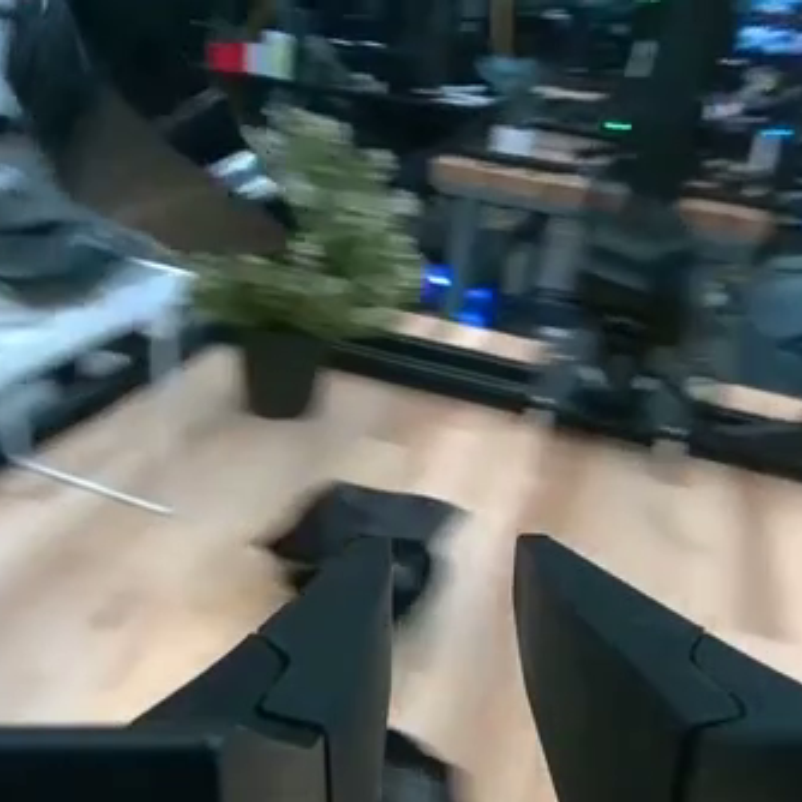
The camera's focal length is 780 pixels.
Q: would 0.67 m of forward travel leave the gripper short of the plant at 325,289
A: no
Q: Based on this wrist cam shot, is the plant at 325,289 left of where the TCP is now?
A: yes
